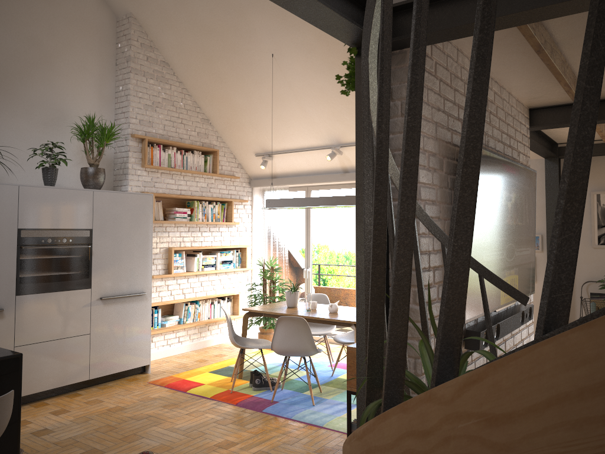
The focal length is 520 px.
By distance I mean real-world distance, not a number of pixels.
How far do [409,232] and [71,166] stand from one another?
5.69m

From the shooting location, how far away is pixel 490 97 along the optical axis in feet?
10.0

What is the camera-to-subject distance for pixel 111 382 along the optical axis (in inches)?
216

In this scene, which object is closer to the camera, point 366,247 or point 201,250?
point 366,247

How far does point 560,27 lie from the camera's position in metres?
2.37

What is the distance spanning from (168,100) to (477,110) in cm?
636

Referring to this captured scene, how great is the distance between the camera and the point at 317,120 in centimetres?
656

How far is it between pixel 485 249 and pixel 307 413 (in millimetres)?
2584

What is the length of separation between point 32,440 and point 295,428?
199cm

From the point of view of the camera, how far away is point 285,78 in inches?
245

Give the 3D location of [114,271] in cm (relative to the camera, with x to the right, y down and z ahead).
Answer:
(-197, 70, 548)

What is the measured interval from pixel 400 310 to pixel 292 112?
5.71m

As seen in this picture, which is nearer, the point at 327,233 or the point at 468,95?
the point at 468,95

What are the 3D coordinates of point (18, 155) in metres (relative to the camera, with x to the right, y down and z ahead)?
(-2.98, -0.51, 5.48)

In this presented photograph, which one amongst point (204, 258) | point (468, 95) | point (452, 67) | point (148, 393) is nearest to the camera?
point (468, 95)

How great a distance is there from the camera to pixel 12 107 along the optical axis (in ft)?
17.9

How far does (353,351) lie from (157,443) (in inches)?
79.4

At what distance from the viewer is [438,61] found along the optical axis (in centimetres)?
239

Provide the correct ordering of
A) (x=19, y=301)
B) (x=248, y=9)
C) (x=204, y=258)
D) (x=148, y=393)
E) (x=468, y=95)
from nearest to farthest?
(x=468, y=95)
(x=19, y=301)
(x=148, y=393)
(x=248, y=9)
(x=204, y=258)

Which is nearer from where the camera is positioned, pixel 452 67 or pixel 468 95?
pixel 468 95

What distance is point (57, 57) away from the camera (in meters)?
5.86

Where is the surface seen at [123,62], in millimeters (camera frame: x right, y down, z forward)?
(-2192, -1733, 6401)

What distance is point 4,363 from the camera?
2.91m
